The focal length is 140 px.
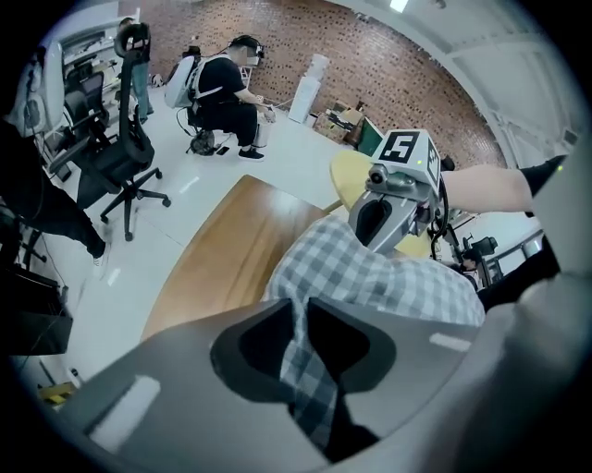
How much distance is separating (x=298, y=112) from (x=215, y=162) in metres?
1.833

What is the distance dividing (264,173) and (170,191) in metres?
0.806

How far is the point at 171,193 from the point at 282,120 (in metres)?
1.997

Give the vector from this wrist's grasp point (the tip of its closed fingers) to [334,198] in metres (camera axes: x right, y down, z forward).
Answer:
(0.356, -0.407, 1.363)

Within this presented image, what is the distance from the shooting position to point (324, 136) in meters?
2.186

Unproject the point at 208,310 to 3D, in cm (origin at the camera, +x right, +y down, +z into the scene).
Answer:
(-13.3, 11.6, 16.7)

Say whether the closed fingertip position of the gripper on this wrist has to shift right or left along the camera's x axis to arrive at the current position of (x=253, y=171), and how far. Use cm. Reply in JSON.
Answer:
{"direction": "left", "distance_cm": 43.7}

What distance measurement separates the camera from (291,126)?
6.382ft

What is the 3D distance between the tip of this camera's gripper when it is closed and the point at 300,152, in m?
1.842

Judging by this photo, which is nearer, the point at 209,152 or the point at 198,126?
the point at 198,126

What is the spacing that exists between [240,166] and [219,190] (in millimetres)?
345

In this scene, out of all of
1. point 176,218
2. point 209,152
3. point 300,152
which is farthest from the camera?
point 300,152

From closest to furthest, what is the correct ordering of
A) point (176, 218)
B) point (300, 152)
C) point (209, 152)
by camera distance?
1. point (176, 218)
2. point (209, 152)
3. point (300, 152)

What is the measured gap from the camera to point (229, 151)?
1207 millimetres

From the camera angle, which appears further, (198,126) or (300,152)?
(300,152)

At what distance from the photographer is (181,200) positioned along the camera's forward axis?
32.90 inches

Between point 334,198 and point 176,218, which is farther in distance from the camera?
point 334,198

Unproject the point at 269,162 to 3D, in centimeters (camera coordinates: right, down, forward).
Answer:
(-31.6, -70.8, 134.8)

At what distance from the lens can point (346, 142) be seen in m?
2.361

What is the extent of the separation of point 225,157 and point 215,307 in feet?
4.599

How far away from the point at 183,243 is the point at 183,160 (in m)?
0.813

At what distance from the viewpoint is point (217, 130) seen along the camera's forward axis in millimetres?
1272

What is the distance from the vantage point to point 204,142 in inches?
40.05

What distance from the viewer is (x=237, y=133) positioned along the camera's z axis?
1.013m

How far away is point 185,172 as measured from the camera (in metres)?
0.935

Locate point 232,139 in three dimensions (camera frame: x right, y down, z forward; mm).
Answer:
(-743, -1000, 1303)
